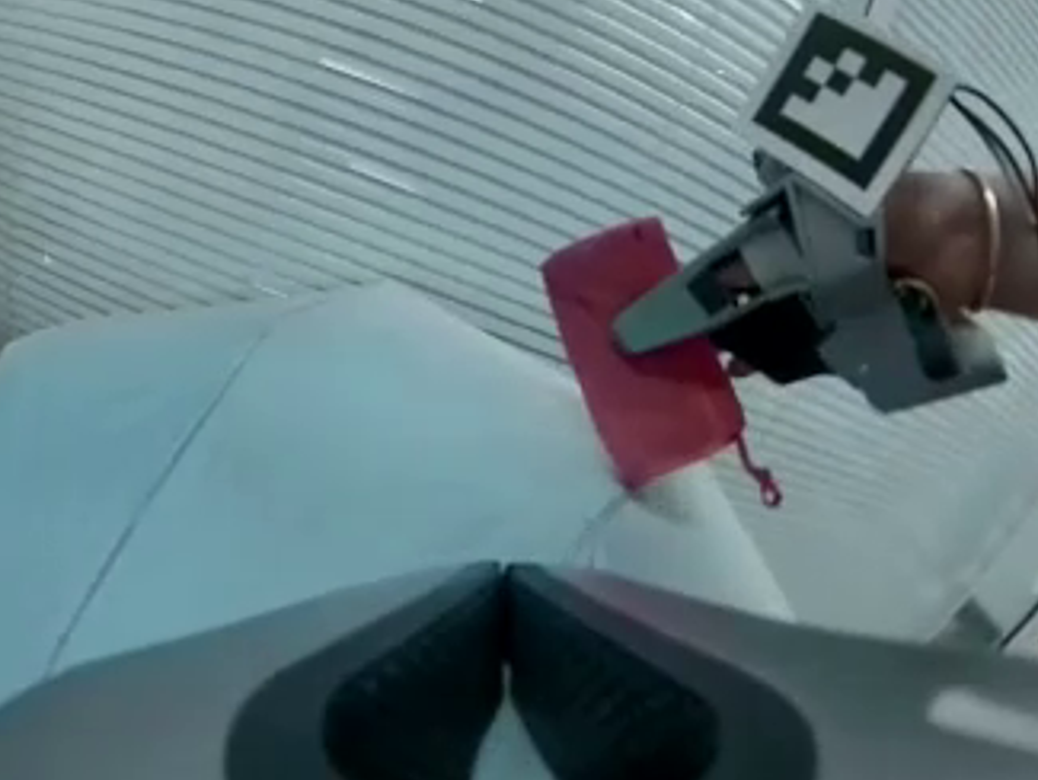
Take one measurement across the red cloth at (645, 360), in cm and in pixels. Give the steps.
Real size ≈ 13.8 cm
Opposite edges: (594, 235), (688, 466)
Size in the image = √((688 − 594)² + (466 − 235)²) = 249 px
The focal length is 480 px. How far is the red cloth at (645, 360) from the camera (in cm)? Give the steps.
Distance from the camera = focal length × real size / size in the image = 480 × 13.8 / 249 = 26.6 cm
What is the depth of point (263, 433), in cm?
24.9
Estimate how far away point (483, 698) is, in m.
0.10
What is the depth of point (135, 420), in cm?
24.1
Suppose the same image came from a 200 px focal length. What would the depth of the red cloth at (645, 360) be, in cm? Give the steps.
Distance from the camera = focal length × real size / size in the image = 200 × 13.8 / 249 = 11.1 cm
